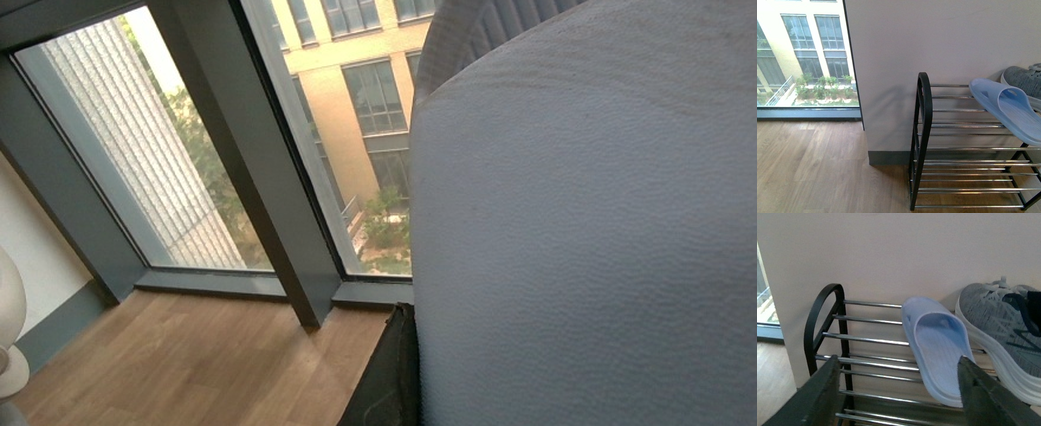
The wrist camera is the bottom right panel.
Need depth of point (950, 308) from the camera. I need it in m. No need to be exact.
Roughly 0.57 metres.

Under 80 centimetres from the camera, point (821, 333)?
Yep.

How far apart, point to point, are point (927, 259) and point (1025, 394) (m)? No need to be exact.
The distance is about 0.30 metres.

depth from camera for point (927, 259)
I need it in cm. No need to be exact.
I'd say 51 centimetres.

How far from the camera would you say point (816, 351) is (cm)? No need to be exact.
Point (816, 351) sits about 42 centimetres away.

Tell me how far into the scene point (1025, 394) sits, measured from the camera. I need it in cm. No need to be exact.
Roughly 34 centimetres.

